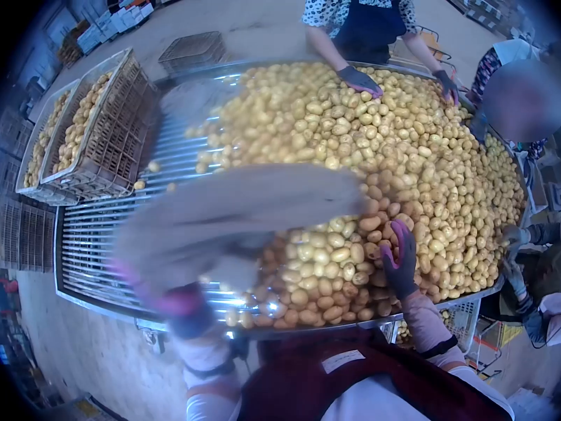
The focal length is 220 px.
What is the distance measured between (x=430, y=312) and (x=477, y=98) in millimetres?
1027

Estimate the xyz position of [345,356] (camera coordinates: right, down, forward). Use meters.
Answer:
(0.096, 0.226, 0.266)

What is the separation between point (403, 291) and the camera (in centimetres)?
38.6

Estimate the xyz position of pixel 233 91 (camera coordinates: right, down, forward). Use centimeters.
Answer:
(-17.5, -42.6, 67.3)

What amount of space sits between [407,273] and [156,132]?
0.913 meters

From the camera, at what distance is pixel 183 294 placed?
0.204 m

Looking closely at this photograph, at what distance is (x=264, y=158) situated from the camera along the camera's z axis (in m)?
0.618

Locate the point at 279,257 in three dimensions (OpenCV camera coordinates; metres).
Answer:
(-0.004, 0.124, 0.561)

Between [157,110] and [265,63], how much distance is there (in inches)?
18.33

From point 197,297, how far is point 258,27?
248.5 cm

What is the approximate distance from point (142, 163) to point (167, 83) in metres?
0.359

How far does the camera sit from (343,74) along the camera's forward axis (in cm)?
63.4

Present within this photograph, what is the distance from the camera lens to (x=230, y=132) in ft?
2.127

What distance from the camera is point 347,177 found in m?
0.390

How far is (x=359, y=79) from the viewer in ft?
2.005

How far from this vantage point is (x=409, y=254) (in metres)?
0.393

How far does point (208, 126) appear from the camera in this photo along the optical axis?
0.661 meters

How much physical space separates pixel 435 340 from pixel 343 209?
0.336 meters
